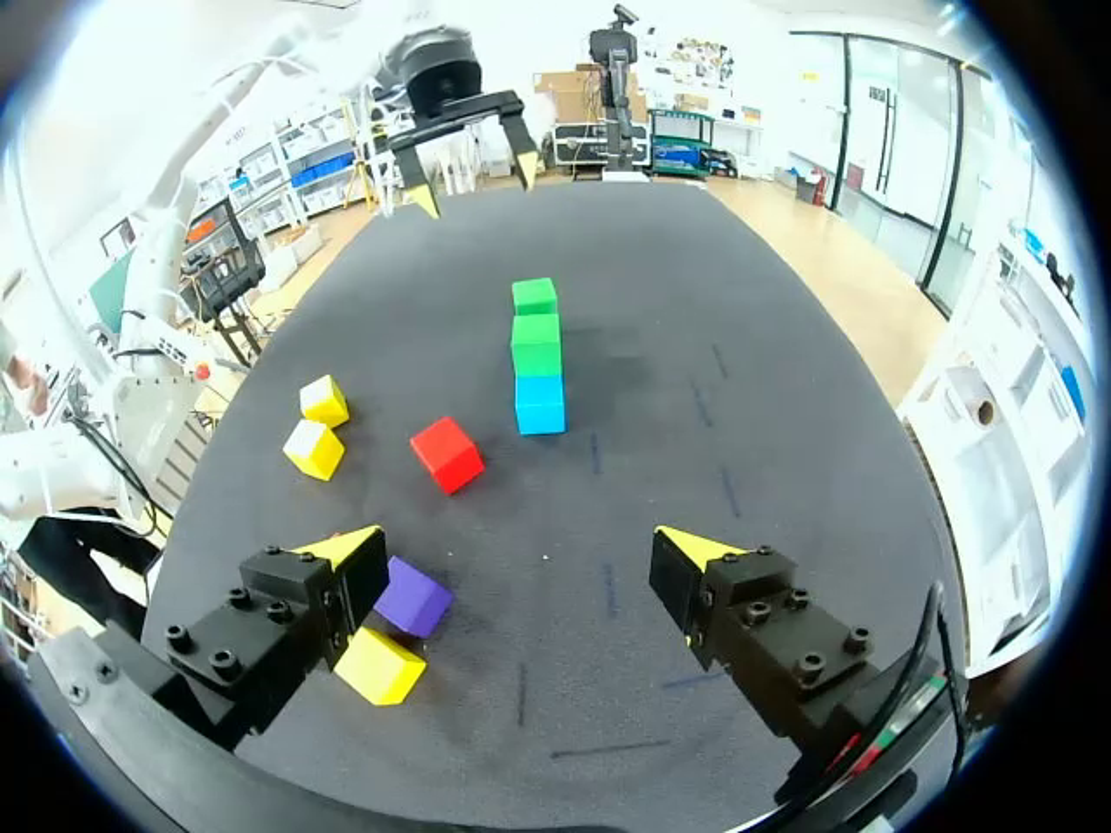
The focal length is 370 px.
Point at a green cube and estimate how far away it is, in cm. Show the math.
Position in the image: (539, 351)
Endpoints: (536, 314), (536, 375)
Size in pixels = 375 - 314 = 61 px
Real size: about 4.0 cm
Distance = focal length * real size / size in pixels = 370 * 4.0 / 61 = 24.3 cm
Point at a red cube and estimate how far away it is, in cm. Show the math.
Position in the image: (445, 450)
Endpoints: (429, 427), (468, 481)
Size in pixels = sqrt((468 - 429)^2 + (481 - 427)^2) = 67 px
Real size: about 4.1 cm
Distance = focal length * real size / size in pixels = 370 * 4.1 / 67 = 22.6 cm
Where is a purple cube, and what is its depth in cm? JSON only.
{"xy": [414, 603], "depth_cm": 15.0}
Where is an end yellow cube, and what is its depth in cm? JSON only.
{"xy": [322, 398], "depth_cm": 25.1}
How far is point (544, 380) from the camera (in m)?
0.236
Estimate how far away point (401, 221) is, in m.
0.591
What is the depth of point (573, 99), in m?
2.590
